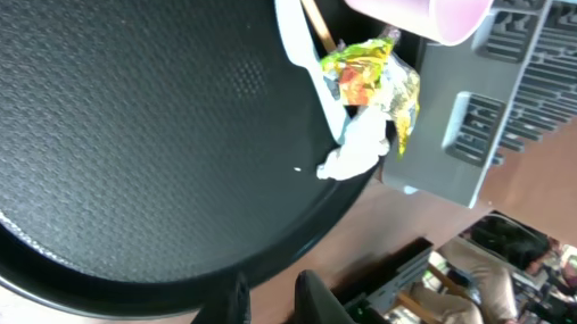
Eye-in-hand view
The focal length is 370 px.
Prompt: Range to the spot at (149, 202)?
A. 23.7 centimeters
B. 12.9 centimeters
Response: A

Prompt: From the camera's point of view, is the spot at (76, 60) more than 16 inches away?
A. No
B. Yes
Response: A

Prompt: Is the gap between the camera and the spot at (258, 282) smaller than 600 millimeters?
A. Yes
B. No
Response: A

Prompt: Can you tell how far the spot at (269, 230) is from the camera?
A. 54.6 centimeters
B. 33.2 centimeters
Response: B

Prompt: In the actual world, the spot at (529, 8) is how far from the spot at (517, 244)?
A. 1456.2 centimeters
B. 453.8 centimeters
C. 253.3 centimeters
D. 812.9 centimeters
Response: C

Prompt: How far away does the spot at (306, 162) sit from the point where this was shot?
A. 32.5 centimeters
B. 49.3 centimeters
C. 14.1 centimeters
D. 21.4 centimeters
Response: A

